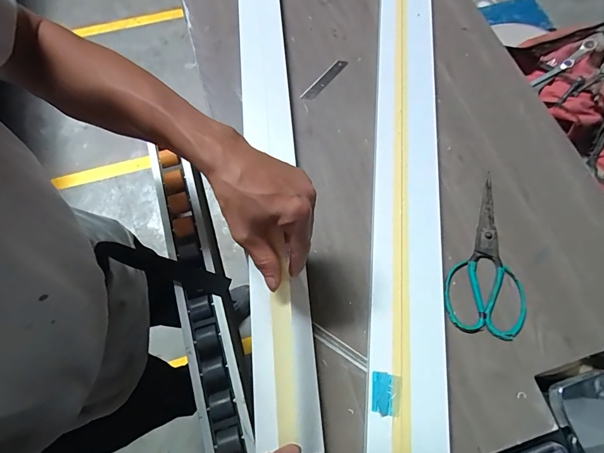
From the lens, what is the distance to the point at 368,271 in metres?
0.438

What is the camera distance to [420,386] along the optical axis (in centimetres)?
39.5

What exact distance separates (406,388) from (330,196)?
249 mm

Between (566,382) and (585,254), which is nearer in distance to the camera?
(566,382)

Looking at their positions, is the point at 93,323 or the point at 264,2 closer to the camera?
the point at 93,323

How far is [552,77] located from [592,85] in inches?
3.84

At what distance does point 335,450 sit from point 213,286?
0.232 meters

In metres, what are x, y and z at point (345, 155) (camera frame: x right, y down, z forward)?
(0.061, -0.101, 0.513)

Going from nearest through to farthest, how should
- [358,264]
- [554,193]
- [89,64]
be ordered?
1. [89,64]
2. [358,264]
3. [554,193]

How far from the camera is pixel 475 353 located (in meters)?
0.422

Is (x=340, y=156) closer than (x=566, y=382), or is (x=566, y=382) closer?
(x=566, y=382)

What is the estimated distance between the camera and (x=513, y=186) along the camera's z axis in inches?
19.44

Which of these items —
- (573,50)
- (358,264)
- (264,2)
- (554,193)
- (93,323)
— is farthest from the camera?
(573,50)

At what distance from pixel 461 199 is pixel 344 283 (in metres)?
0.205

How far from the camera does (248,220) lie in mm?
312

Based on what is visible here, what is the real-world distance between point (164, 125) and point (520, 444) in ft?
1.580

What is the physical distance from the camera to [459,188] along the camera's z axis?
0.502 m

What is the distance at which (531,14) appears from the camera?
3.346ft

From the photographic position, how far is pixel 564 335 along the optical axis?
43.1 cm

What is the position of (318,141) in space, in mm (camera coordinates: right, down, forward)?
(24, -124, 527)

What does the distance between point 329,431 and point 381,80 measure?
1.622 feet

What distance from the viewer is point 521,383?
1.340 ft

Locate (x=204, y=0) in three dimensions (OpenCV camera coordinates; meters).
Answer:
(-0.171, -0.396, 0.636)
